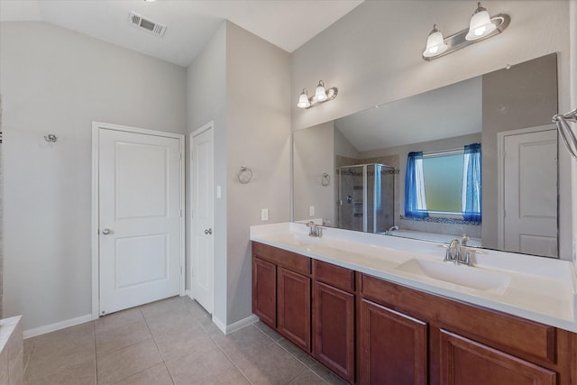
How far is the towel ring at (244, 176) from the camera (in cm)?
238.1
